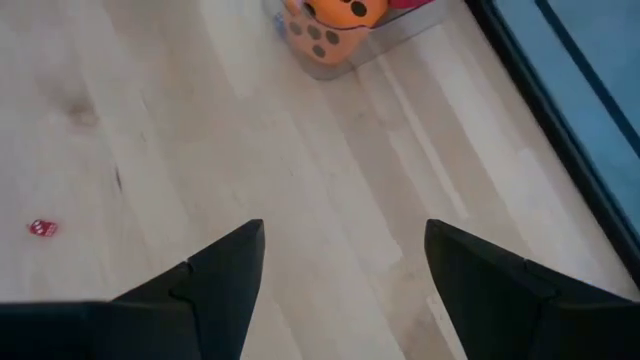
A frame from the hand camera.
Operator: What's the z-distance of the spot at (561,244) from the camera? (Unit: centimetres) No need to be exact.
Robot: Roughly 37 cm.
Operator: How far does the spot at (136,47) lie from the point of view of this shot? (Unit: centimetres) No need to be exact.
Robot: Somewhere near 36 cm.
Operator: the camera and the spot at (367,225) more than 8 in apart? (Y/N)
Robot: Y.
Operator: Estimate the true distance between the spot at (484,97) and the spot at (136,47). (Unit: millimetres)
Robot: I get 417 mm.
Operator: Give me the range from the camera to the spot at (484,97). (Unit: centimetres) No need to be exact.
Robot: Roughly 40 cm from the viewpoint.
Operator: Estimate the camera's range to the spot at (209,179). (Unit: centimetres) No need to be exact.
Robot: Its depth is about 34 cm.
